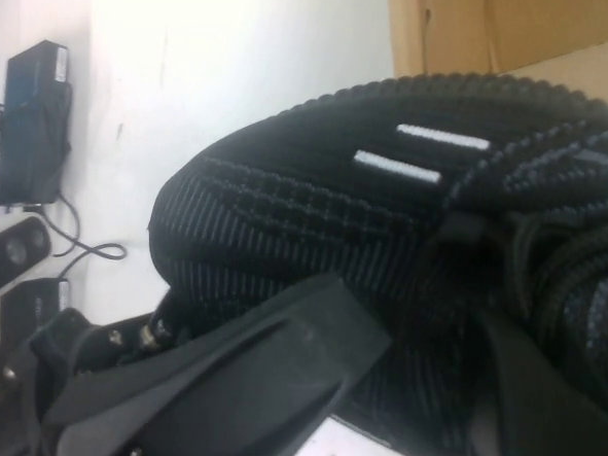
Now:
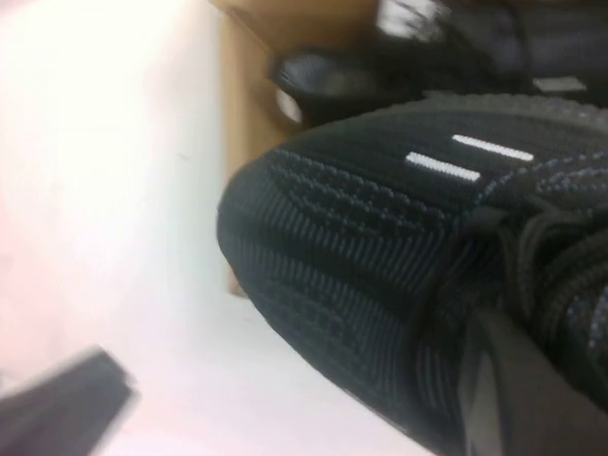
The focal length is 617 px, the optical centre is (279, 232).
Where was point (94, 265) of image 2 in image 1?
[210, 124]
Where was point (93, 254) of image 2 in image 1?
[208, 113]
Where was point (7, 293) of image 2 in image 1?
[124, 165]
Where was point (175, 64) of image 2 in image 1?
out of view
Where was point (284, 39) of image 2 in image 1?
out of view
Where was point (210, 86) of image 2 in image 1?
out of view
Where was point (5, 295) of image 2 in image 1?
[122, 167]
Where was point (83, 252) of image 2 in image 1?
[198, 112]
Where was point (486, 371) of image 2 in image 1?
on the gripper
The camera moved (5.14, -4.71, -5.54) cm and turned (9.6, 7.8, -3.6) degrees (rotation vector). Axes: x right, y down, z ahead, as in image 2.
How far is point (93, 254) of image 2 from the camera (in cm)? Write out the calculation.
Match in image 1: (208, 113)
Lens distortion: small
Without the rotation = (208, 113) rotated by (-9.6, -7.8, 3.6) degrees = (128, 209)
Disparity in y = 209 - 254 = -45 px
Pixels from centre = 209 - 232 = -23 px
Depth = (focal length * move down - pixels from centre * move ahead) / disparity = (617 * (-4.71) - (-23) * (-5.54)) / (-45) = (-2906.07 - 127.42) / (-45) = -3033.49 / (-45) = 67.4 cm
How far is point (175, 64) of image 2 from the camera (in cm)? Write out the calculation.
Match in image 1: out of view, so can't triangulate
Depth by eye ~ 68.4 cm
